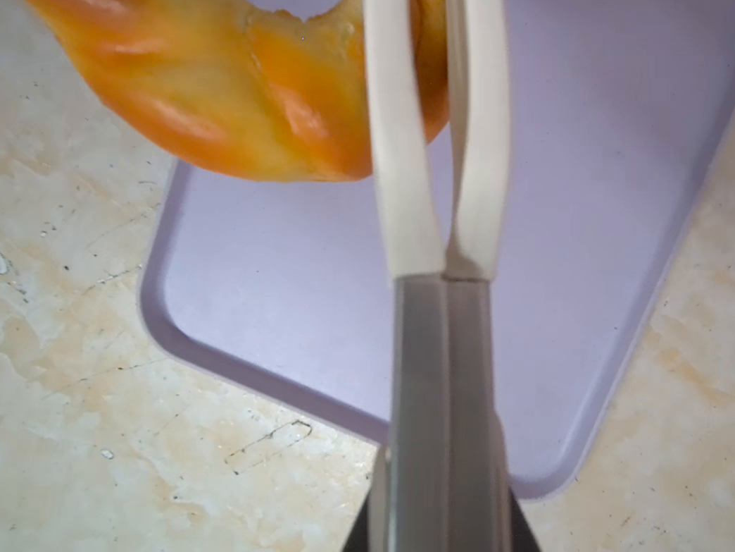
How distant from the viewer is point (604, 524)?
0.28m

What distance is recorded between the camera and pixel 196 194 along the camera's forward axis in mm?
284

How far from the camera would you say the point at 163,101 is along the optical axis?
9.9 centimetres

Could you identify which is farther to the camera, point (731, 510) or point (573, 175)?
point (731, 510)

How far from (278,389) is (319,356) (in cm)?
3.1

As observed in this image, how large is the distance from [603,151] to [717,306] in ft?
0.35

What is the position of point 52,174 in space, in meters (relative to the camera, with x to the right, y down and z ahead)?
(-0.180, -0.056, 0.299)

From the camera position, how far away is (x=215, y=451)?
31.2cm

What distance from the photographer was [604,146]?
237 mm

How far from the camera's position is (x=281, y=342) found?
290mm

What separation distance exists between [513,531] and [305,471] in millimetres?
242

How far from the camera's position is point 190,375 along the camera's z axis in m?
0.31

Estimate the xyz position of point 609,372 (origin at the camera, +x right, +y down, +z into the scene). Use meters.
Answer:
(0.137, 0.051, 0.255)

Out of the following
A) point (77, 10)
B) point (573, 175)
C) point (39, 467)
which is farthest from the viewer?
point (39, 467)

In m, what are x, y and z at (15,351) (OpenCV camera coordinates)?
(-0.210, 0.041, 0.323)

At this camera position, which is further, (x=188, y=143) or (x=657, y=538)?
(x=657, y=538)

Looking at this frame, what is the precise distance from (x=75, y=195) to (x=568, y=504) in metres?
0.34

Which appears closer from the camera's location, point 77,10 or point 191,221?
point 77,10

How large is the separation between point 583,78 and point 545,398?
0.17 m

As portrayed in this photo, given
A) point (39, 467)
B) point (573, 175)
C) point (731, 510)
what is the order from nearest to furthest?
point (573, 175) → point (731, 510) → point (39, 467)

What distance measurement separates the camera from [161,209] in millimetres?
285

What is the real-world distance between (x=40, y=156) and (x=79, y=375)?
0.12 meters

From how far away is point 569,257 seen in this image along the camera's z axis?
0.821 ft
